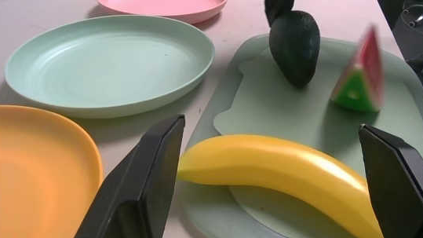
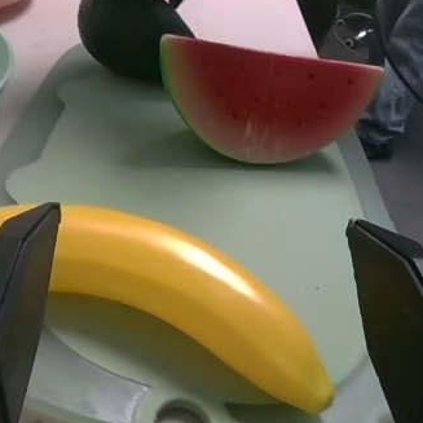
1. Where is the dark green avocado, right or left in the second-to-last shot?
right
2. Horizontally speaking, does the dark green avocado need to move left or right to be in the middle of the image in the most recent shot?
right
